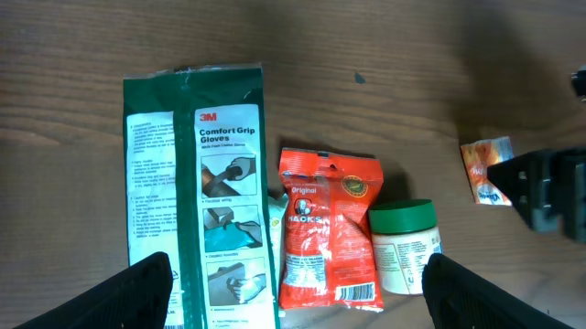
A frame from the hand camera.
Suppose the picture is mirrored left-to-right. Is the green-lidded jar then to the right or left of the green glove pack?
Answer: left
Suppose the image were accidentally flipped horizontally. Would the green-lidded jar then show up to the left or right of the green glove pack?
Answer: left
